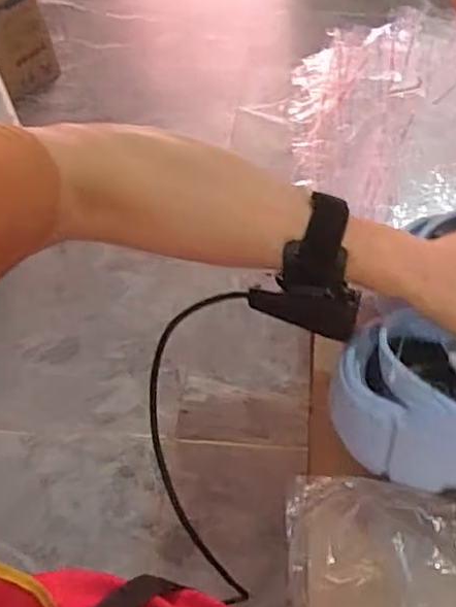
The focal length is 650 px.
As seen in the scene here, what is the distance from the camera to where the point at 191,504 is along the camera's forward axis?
3.841 feet

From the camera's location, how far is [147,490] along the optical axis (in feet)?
3.99

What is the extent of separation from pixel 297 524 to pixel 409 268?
173 mm

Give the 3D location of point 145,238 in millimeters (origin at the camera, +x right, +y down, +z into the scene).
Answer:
(-46, -37, 386)

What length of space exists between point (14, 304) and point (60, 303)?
9.7cm

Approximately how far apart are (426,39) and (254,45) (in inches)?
59.11

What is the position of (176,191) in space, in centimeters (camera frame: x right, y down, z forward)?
(-2.7, -6.1, 36.5)

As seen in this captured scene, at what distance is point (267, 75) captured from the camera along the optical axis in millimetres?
2074

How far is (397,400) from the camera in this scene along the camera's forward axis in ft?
1.22

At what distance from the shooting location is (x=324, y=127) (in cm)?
61.0

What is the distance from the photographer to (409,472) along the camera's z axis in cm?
40.0

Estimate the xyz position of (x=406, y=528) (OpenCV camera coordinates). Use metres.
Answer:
(0.110, 0.137, 0.387)

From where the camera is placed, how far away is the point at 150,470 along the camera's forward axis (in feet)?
4.06

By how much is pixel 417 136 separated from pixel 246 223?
0.29m

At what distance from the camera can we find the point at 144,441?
1275 millimetres

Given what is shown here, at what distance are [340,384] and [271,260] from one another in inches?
3.52

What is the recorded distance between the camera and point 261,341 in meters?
1.37
